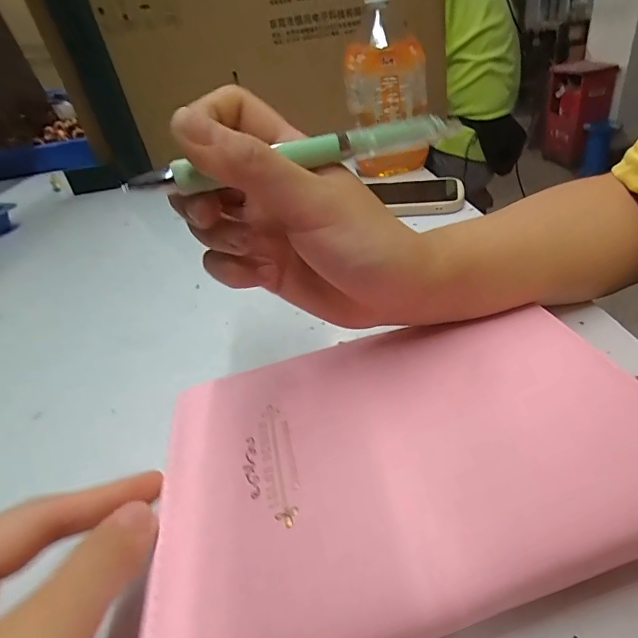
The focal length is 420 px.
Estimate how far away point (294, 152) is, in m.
0.17
